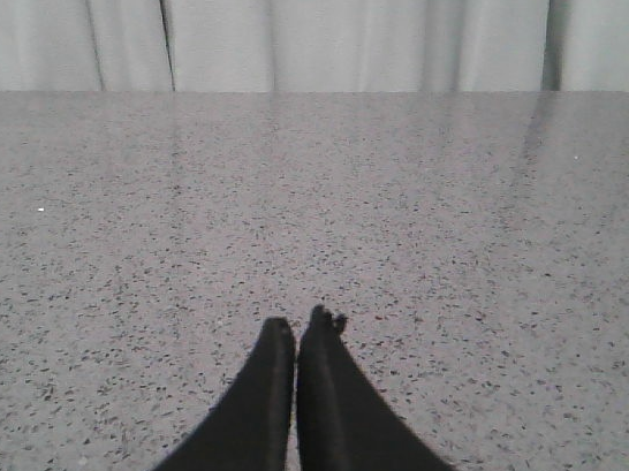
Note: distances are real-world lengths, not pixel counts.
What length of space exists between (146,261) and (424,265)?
0.146 meters

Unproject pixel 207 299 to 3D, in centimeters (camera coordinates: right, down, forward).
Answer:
(-5.0, 3.0, 26.9)

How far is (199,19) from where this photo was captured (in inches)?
21.65

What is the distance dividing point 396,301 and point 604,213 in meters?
0.177

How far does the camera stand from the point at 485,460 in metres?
0.199

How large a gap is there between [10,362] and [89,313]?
0.123 feet

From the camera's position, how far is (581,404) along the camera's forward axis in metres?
0.223

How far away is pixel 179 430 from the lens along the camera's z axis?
204 millimetres

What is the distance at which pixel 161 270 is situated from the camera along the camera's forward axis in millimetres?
291

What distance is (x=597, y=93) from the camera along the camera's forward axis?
62.0 centimetres

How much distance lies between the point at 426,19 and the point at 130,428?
0.510m

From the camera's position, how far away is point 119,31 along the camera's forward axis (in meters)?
0.550

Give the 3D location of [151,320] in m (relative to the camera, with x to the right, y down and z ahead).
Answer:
(-0.073, 0.038, 0.256)

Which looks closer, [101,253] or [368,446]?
[368,446]

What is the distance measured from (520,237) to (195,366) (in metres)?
0.202

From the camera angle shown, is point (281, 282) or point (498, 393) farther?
point (281, 282)

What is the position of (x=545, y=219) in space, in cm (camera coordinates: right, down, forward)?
(14.2, -1.0, 35.6)

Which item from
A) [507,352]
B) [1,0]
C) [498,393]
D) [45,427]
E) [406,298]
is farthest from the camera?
[1,0]

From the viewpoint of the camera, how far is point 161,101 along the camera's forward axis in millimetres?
553

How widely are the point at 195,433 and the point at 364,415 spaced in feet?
0.075

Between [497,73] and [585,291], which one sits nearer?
[585,291]

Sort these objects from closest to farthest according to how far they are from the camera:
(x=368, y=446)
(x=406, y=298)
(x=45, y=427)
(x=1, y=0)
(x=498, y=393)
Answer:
(x=368, y=446) < (x=45, y=427) < (x=498, y=393) < (x=406, y=298) < (x=1, y=0)

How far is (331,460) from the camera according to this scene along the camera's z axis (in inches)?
2.77
